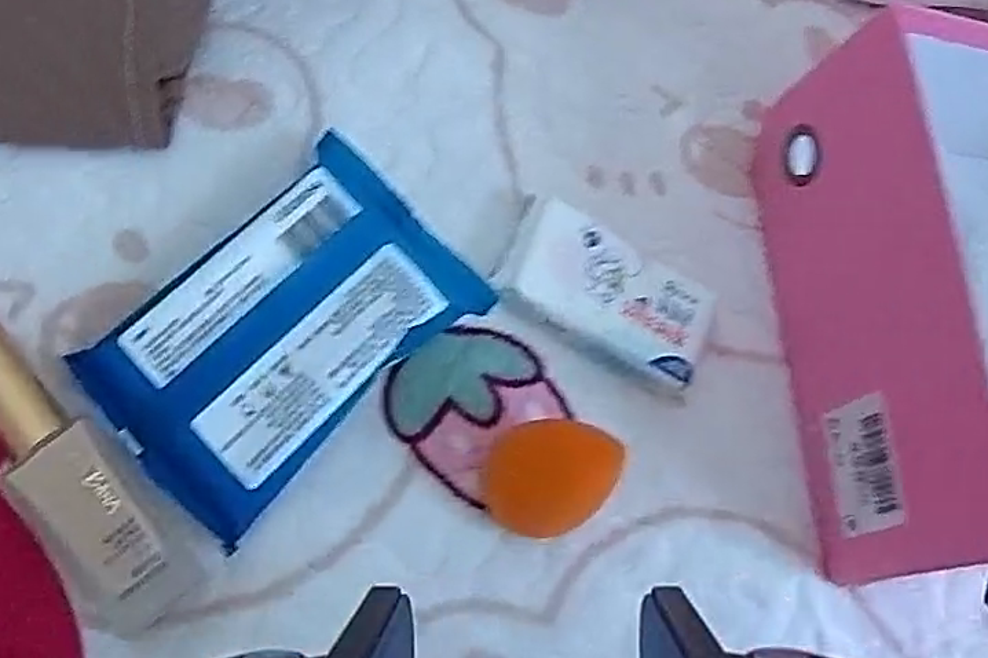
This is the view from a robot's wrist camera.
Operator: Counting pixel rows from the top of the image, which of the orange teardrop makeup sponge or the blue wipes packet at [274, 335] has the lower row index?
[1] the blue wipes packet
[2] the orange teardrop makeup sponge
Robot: [1]
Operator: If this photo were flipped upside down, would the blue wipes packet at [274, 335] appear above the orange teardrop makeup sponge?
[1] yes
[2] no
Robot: [2]
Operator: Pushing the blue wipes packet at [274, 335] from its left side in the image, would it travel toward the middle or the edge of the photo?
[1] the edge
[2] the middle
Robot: [2]
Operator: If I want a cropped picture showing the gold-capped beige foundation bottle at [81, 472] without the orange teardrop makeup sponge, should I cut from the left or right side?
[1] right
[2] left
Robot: [1]
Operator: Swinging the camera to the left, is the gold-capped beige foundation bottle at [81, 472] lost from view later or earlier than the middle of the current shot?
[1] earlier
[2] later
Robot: [2]
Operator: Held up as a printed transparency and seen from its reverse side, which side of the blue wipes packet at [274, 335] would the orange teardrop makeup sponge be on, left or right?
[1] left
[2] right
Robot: [1]
